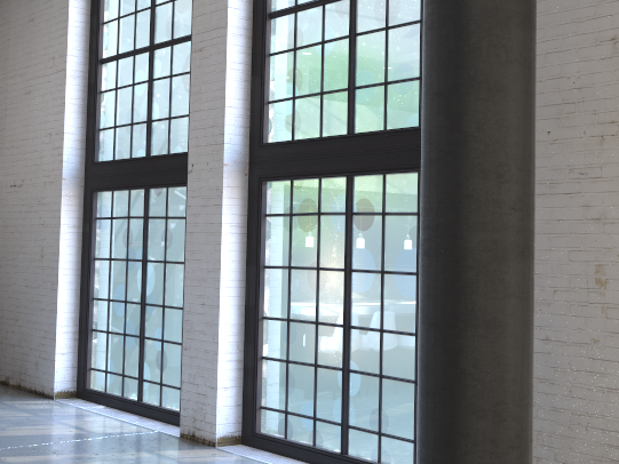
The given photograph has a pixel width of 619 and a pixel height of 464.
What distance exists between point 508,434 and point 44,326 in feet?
24.6

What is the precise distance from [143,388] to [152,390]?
174 mm

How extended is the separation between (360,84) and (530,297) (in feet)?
11.1

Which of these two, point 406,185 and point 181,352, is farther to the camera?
point 181,352

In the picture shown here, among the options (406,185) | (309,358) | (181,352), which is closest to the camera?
(406,185)

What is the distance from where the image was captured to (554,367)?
5.81 metres

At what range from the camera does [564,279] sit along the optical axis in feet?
18.9

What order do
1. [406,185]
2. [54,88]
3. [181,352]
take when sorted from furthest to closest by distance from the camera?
[54,88]
[181,352]
[406,185]

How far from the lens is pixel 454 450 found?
4.50 meters

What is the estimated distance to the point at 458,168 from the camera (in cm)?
452

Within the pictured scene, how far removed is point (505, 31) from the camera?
4508 mm

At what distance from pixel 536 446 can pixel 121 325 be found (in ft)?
18.0

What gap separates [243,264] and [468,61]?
14.4ft

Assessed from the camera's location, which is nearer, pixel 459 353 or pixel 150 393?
pixel 459 353

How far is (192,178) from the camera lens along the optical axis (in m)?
8.80

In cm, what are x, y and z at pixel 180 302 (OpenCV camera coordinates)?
(-120, 65, 949)

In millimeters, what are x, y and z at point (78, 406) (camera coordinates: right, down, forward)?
(-2346, 1767, 10398)

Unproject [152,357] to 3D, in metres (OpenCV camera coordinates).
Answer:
(-1.51, 1.20, 9.84)

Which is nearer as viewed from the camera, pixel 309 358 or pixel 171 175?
pixel 309 358

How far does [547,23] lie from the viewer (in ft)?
19.3

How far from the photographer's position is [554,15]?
19.2 ft

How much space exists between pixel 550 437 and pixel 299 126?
3.44 meters

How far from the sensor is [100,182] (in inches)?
420
